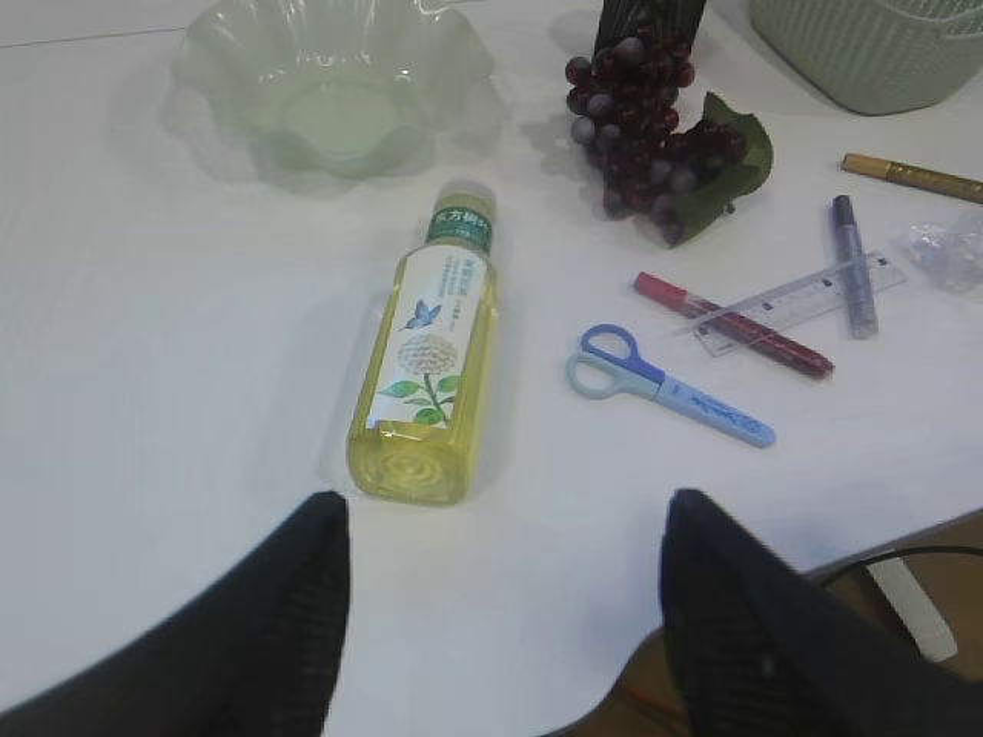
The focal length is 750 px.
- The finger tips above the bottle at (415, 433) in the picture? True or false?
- false
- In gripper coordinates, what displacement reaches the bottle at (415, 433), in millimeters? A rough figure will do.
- left by 39 mm / down by 89 mm / forward by 203 mm
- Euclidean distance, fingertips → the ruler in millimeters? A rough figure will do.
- 424 mm
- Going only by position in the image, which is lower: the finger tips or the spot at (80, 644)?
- the spot at (80, 644)
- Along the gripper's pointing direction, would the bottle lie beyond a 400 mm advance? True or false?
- false
